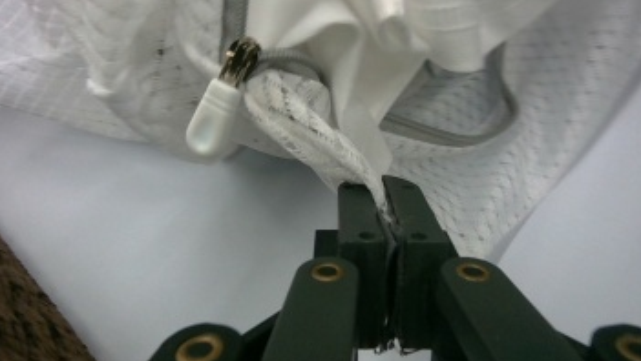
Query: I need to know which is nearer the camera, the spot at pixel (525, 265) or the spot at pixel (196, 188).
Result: The spot at pixel (525, 265) is closer.
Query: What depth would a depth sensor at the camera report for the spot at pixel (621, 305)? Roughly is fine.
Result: Maybe 14 centimetres.
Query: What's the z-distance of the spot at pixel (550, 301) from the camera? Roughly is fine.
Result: I'd say 14 centimetres.
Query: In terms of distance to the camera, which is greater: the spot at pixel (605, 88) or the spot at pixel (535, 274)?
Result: Farther: the spot at pixel (605, 88)
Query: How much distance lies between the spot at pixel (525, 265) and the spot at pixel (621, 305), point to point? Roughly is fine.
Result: I'd say 3 centimetres.
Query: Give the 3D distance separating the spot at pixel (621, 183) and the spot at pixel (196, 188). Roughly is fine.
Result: About 19 centimetres apart.
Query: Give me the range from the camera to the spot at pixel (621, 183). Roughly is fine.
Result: 16 centimetres or so.
